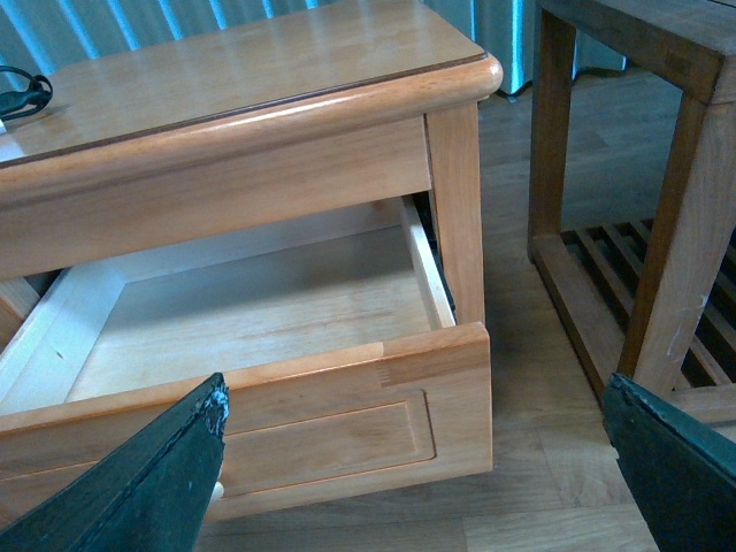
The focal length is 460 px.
the drawer at pixel (345, 424) along-axis offset from the jaw tips (inches): 4.7
the darker wooden stand at pixel (679, 229) left/right of gripper: right
forward distance from the gripper tips along the approach axis to the darker wooden stand at pixel (679, 229) (inches): 10.9
sideways move to the drawer at pixel (345, 424) (inches): left by 0.9
vertical error from the tool axis to the drawer at pixel (345, 424), wrist view (inches): down by 5.6
